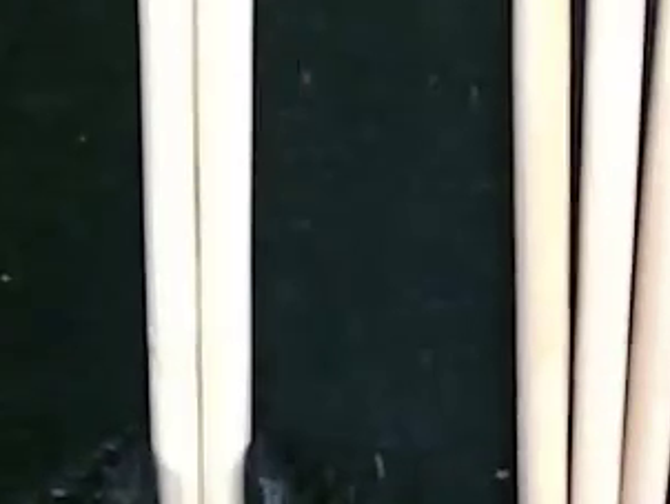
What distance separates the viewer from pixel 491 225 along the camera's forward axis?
0.405 ft

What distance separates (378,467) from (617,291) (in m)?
0.037

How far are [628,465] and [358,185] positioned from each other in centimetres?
5.2

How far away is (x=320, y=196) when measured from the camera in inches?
4.74

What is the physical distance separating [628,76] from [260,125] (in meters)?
0.042

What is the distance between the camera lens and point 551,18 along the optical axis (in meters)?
0.116

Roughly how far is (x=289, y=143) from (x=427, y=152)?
1.6 cm

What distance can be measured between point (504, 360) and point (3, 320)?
0.204 feet

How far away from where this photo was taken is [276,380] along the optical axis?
125mm

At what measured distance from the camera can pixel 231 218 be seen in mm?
120

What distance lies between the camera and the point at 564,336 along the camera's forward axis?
0.127m

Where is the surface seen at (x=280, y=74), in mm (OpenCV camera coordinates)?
(-6, -20, 117)

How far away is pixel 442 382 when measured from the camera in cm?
12.8

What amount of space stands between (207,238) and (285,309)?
0.013m

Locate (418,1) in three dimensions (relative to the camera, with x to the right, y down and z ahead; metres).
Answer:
(0.009, -0.028, 0.116)

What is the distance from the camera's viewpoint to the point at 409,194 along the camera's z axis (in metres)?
0.121

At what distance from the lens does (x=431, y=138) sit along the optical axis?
0.394 ft

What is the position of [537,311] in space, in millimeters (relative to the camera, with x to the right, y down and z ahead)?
(25, 7, 125)
